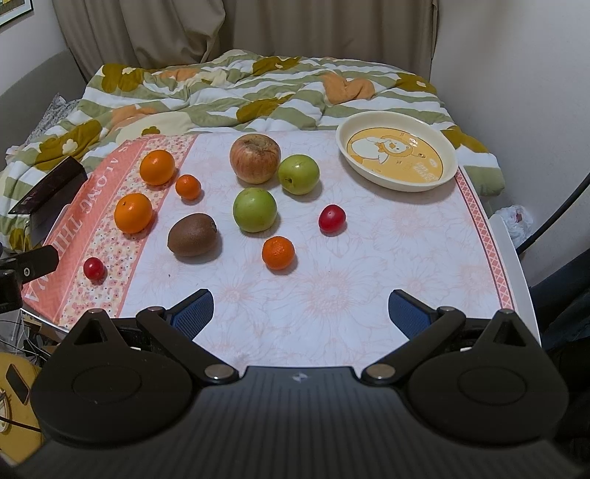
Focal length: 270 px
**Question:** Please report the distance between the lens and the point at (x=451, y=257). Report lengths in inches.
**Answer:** 12.0in.

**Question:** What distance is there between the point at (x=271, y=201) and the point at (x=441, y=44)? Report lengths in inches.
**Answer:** 53.1in.

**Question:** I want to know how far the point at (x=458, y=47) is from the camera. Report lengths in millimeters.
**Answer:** 870mm.

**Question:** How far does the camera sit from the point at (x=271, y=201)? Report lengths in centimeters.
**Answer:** 31.6cm.

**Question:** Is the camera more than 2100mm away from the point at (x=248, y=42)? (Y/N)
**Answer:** N.

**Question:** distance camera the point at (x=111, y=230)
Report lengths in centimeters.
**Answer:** 34.2cm.

